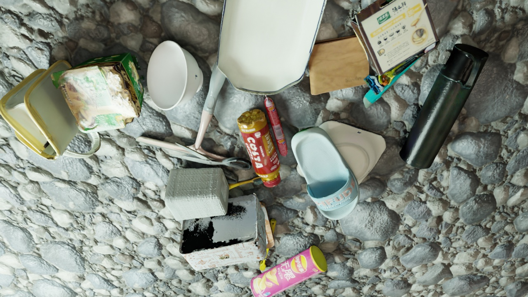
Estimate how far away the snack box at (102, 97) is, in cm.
66.8
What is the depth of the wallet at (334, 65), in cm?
69.7
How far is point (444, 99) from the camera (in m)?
0.69
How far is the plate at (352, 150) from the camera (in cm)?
81.9
